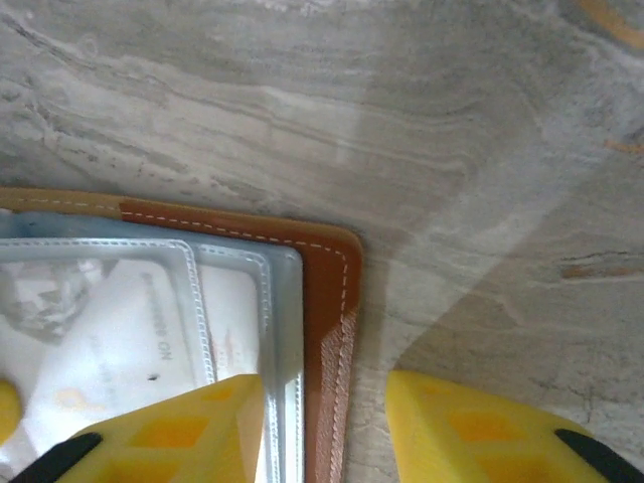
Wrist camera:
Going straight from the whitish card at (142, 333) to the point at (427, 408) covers 6.7 cm.
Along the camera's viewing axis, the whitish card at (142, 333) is 9.4 cm out.
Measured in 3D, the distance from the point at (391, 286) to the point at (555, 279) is 3.0 cm.
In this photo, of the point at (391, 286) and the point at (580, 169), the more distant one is the point at (391, 286).
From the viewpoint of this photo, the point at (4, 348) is 9.6 cm away.
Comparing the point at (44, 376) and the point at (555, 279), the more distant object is the point at (44, 376).
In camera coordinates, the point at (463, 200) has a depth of 7.0 cm.
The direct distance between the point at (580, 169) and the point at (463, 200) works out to 1.8 cm.
